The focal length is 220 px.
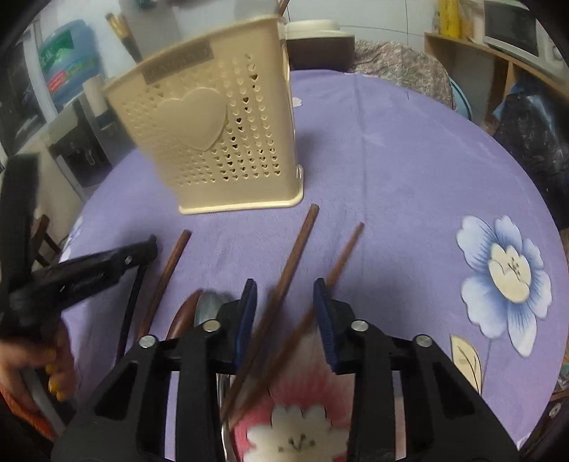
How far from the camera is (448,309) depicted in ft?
0.376

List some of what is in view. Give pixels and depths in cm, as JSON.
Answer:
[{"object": "wooden spoon", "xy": [183, 313], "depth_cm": 13.4}, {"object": "cream perforated holder", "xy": [213, 141], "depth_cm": 14.4}, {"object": "metal spoon", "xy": [210, 305], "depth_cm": 12.6}]

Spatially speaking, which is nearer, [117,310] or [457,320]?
[457,320]

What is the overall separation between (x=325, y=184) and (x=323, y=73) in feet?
1.335

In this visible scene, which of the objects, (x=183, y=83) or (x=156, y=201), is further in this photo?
(x=156, y=201)

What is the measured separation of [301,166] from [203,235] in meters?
0.124

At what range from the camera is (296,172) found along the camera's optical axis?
183mm

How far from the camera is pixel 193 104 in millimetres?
118

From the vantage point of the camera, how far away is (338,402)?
0.315ft

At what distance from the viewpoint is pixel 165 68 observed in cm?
9.4

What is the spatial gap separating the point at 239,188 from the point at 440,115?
1.206ft

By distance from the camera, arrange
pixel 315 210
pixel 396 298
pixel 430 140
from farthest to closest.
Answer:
pixel 430 140 > pixel 315 210 > pixel 396 298

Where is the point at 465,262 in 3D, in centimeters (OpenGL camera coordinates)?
(14.6, -2.7, -13.1)

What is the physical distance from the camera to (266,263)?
0.538ft

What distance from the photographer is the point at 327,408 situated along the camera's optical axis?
0.095 metres

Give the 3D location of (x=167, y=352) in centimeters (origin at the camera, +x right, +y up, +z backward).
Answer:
(-4.6, -4.8, -6.6)

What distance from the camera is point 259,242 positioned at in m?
0.177

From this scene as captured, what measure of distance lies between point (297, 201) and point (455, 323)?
6.52 inches
